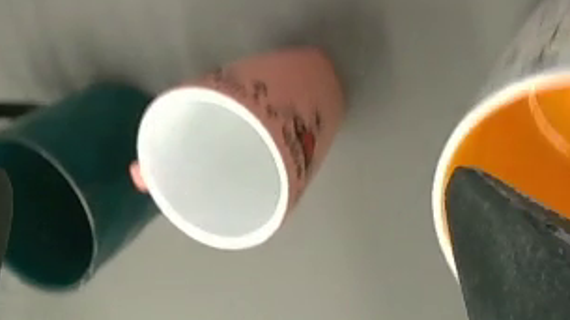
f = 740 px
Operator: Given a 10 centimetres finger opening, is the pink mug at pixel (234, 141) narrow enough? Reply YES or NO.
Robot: YES
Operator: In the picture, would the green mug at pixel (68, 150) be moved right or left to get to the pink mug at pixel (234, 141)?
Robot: right
